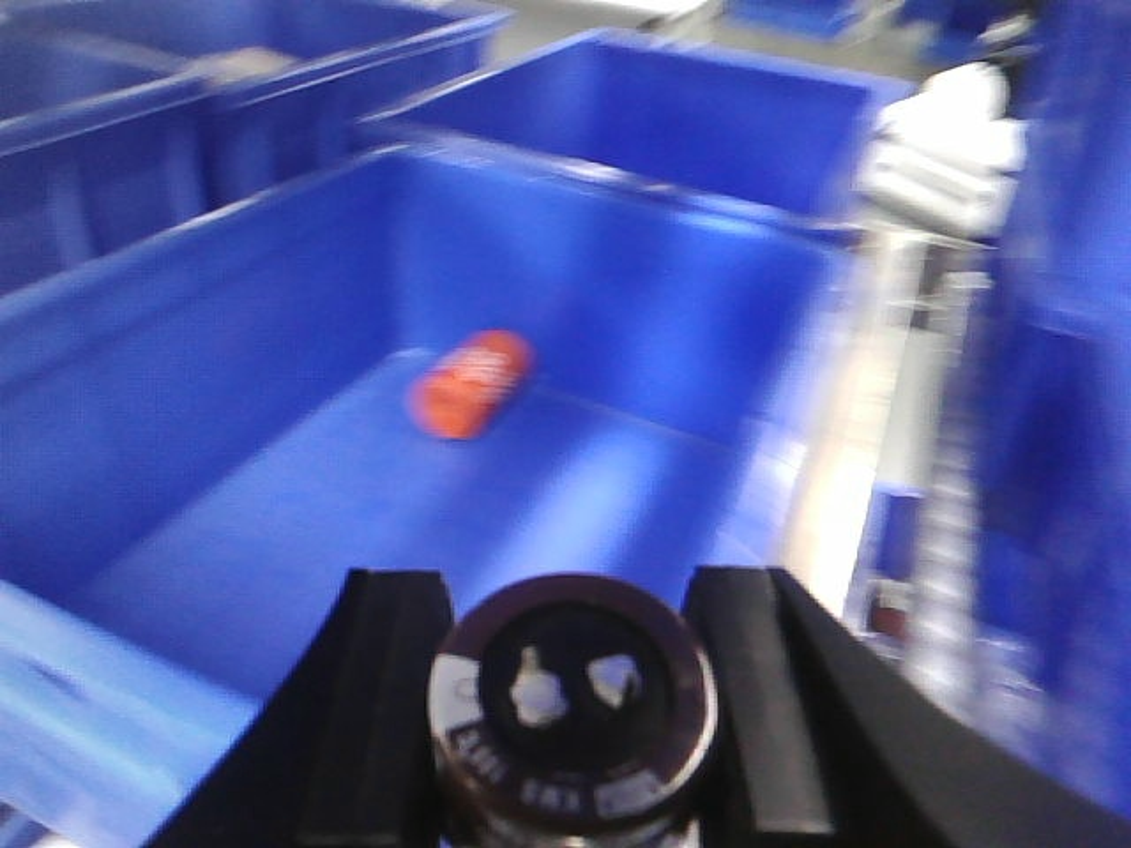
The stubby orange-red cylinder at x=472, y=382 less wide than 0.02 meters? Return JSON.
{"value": false}
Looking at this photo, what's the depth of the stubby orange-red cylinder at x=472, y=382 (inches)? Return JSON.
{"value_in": 21.9}
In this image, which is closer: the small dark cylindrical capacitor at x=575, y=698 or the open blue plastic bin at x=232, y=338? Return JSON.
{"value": "small dark cylindrical capacitor"}
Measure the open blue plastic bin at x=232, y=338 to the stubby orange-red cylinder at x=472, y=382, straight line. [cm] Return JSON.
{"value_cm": 14.9}
